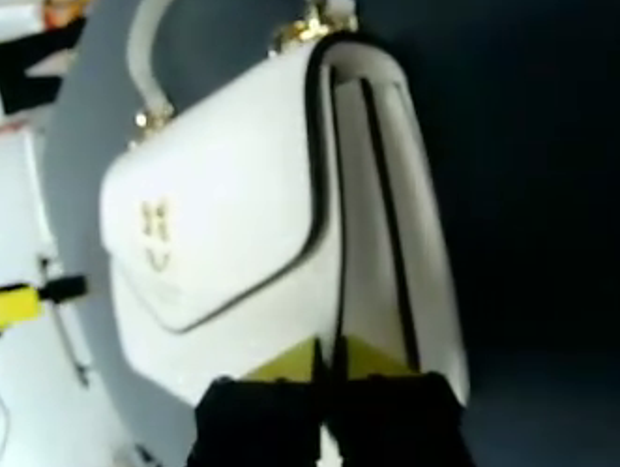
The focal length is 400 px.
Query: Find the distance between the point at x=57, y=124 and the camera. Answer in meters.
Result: 0.585 m
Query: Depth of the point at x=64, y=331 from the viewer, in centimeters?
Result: 215.7 cm
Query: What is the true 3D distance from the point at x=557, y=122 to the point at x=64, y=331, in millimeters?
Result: 2719 mm
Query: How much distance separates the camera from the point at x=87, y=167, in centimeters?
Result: 45.1 cm
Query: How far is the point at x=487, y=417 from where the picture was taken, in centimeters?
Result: 13.3 cm
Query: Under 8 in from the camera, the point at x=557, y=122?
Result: yep
